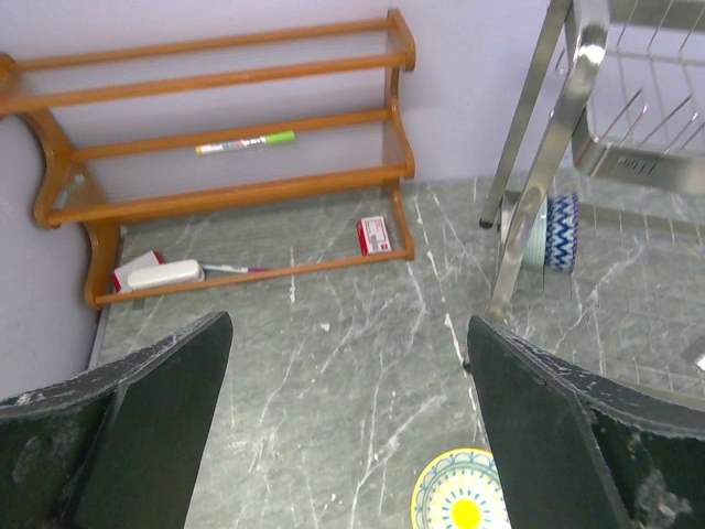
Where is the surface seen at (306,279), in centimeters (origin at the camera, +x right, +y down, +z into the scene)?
(-6.9, 1.8, 67.4)

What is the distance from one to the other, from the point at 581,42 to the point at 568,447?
31.8 centimetres

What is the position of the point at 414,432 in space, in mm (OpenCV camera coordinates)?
(80, 208, 541)

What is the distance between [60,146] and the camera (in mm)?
594

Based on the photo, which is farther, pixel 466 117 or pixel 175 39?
pixel 466 117

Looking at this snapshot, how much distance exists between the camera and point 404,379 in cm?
58.1

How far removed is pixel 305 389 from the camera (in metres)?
0.57

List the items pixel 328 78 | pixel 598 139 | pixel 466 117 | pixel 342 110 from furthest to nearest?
1. pixel 466 117
2. pixel 342 110
3. pixel 328 78
4. pixel 598 139

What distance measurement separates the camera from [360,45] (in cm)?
56.5

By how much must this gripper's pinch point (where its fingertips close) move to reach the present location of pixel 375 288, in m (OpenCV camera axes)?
(0.035, 0.013, 0.514)

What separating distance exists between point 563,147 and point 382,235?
0.37m

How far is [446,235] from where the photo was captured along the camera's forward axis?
72.2 cm

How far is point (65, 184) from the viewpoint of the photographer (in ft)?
1.91

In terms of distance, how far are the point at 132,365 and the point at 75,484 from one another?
3.1cm

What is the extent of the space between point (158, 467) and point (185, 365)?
24mm

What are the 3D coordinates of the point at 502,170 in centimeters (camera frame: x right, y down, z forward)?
(22.6, -14.5, 64.3)

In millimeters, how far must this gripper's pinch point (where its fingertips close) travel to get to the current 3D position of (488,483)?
418

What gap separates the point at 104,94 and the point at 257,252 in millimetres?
308

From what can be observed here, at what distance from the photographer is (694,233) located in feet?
2.33

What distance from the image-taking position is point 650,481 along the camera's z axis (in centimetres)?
6.1

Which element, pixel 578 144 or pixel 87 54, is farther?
pixel 87 54

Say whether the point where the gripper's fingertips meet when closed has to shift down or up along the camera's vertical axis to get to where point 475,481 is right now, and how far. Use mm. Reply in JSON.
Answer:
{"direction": "down", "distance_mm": 220}

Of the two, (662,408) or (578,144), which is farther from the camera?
(578,144)

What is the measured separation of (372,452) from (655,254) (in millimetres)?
555

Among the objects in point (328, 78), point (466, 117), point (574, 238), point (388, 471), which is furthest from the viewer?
point (466, 117)

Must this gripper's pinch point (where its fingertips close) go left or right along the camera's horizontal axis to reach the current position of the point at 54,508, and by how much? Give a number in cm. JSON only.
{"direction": "left", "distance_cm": 4.6}

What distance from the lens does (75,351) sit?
60.3 centimetres
